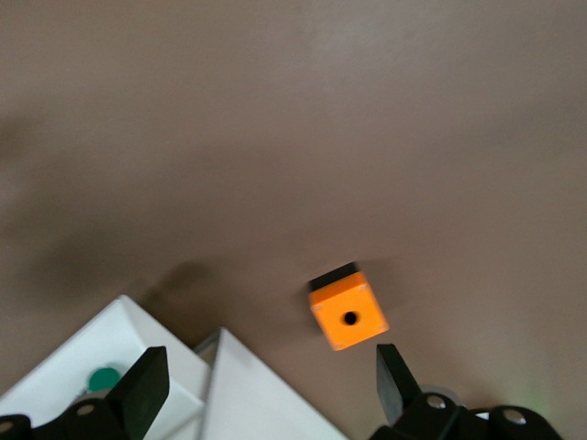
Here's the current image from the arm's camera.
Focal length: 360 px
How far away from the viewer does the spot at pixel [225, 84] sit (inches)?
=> 16.0
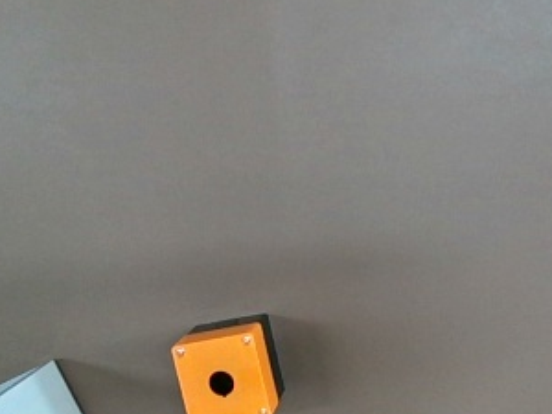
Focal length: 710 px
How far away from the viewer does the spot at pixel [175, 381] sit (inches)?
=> 27.1
